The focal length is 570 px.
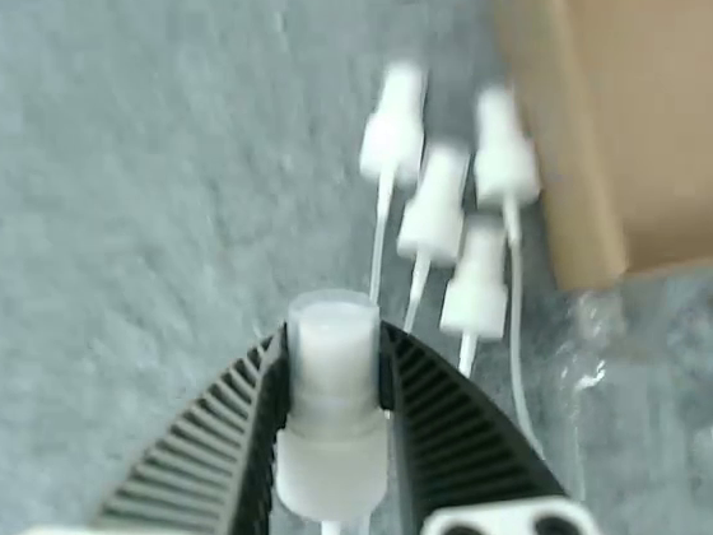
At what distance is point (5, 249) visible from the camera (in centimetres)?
22.6

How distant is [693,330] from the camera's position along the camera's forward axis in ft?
0.66

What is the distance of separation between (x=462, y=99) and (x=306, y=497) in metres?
0.16

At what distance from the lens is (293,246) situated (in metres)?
0.22

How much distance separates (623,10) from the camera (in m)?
0.22

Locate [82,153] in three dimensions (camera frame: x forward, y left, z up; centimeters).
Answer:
(22.9, 10.7, 4.4)

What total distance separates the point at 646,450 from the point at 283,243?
149 mm

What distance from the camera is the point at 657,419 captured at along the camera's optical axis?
0.20 metres

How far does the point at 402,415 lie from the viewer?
0.340ft

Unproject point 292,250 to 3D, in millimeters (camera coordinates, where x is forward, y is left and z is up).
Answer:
(217, 24, 6)

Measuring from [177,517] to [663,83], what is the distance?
223 millimetres

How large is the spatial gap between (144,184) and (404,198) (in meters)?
0.10

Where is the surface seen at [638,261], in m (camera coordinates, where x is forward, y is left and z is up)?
(0.208, -0.103, 0.002)

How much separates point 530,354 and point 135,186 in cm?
16.2

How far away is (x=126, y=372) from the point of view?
21.6cm

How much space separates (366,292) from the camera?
213 mm

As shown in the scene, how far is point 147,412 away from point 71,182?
0.09 m

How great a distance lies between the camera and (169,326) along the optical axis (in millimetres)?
217
